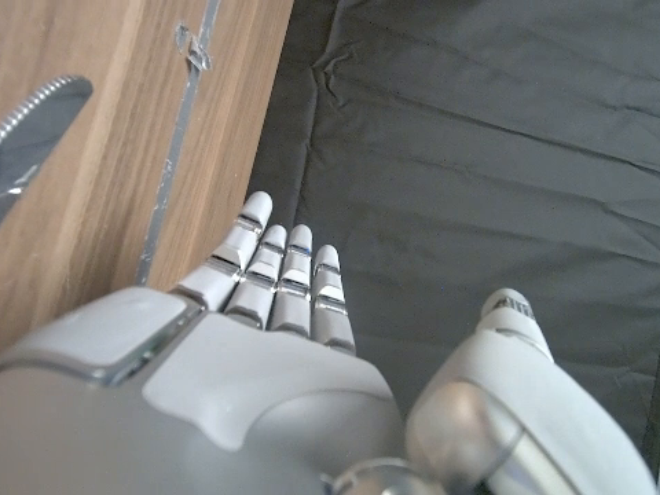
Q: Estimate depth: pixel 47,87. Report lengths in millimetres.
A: 121 mm.
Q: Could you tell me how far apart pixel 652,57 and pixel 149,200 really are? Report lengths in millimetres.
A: 904 mm.
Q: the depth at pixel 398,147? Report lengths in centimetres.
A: 54.0 cm.
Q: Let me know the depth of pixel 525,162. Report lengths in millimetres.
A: 568 mm.
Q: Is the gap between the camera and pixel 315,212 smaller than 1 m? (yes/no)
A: Yes.
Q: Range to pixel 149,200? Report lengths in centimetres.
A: 21.6 cm.
